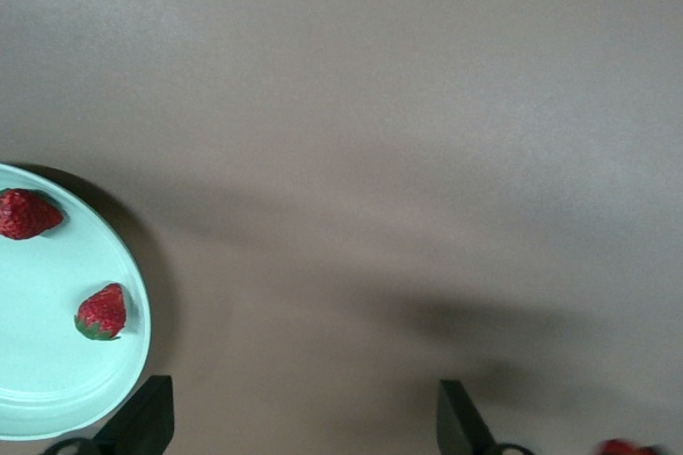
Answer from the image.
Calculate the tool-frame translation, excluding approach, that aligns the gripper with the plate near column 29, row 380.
20.9 centimetres left and 5.6 centimetres down
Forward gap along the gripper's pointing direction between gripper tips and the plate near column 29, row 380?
15.2 centimetres
